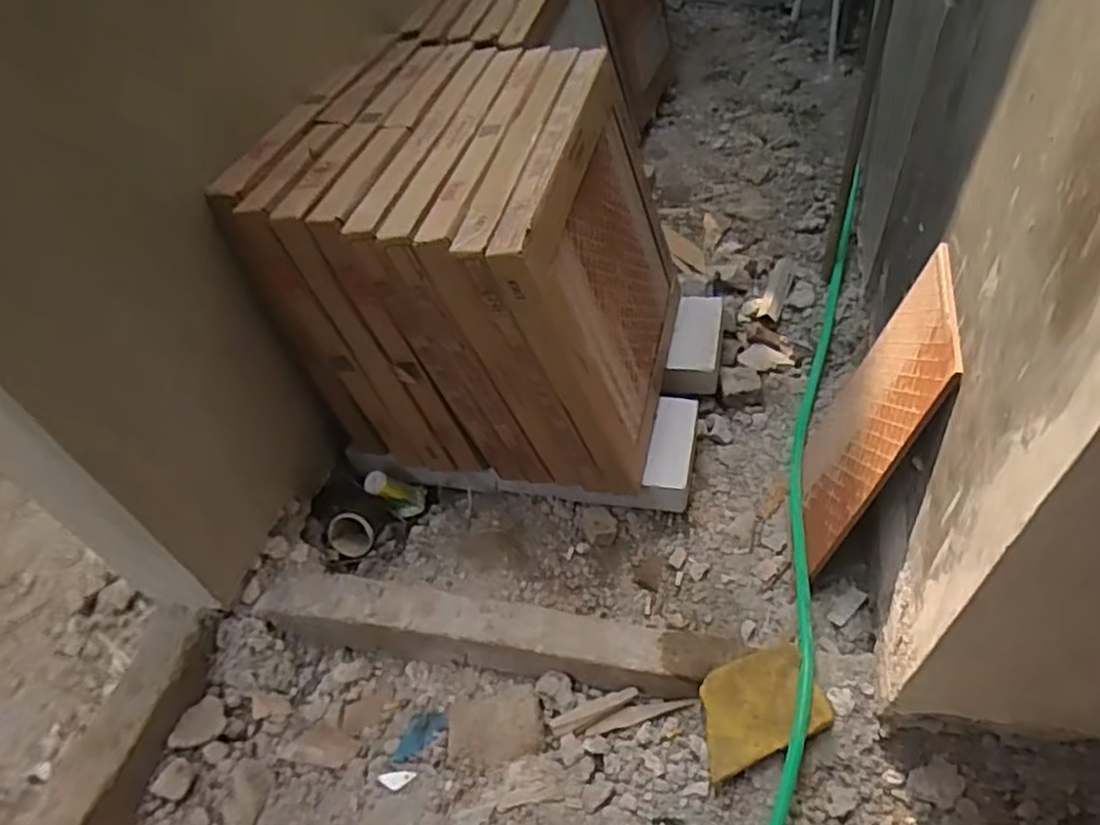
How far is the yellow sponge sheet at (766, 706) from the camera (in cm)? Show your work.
Endpoints: (708, 771), (833, 707)
Actual span ≈ 18.8 cm
Apparent span = √((833 - 708)² + (771 - 707)²) = 140 px
Focal length ≈ 740 px
Depth = focal length · actual span / apparent span = 740 · 18.8 / 140 = 99.4 cm
